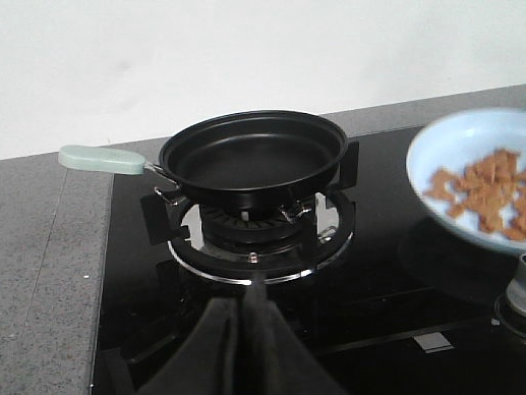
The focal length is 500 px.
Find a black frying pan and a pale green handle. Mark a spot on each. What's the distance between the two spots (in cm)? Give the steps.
Black frying pan: pixel (249, 160), depth: about 48.3 cm
Pale green handle: pixel (86, 158), depth: about 37.3 cm
Offset in the image plane: about 12.2 cm
Depth offset = 48.3 - 37.3 = 11.0 cm
Total distance = sqrt(offset in the image plane^2 + depth offset^2) = sqrt(12.2^2 + 11.0^2) = 16.4 cm
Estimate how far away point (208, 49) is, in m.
0.651
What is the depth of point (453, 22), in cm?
68.8
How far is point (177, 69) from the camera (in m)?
0.658
